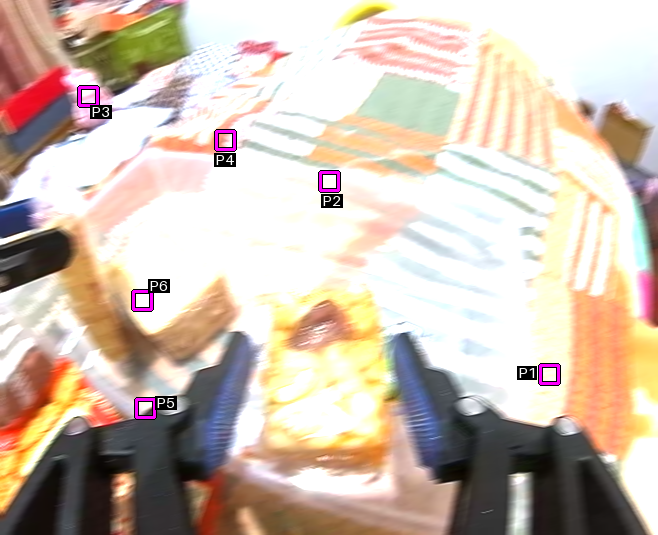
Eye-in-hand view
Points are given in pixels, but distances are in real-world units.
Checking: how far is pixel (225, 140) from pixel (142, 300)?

approx. 23.1 centimetres

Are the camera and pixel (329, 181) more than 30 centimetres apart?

no

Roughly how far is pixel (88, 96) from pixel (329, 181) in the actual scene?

approx. 100.6 centimetres

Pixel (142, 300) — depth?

approx. 17.2 centimetres

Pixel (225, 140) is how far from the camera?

approx. 34.1 centimetres

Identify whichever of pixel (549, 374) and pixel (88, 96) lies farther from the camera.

pixel (88, 96)

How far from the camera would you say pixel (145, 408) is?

approx. 16.5 centimetres

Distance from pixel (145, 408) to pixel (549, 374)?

approx. 24.4 centimetres

